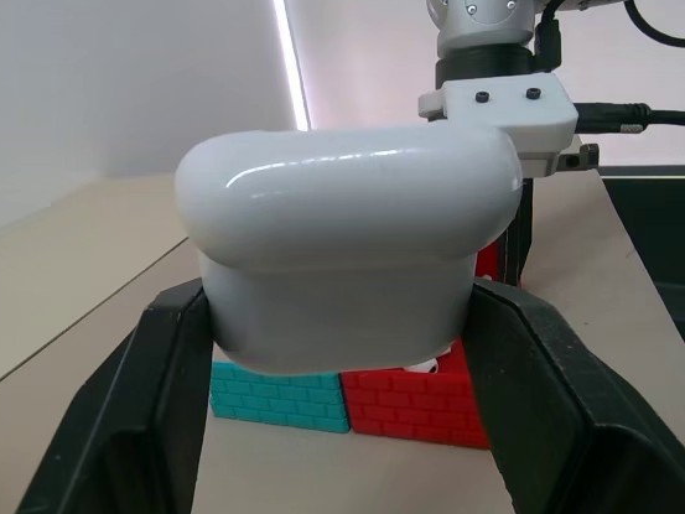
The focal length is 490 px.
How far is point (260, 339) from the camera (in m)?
0.091
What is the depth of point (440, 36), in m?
0.257
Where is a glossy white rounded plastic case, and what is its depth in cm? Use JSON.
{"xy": [340, 238], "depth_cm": 7.2}
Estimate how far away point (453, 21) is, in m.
0.243
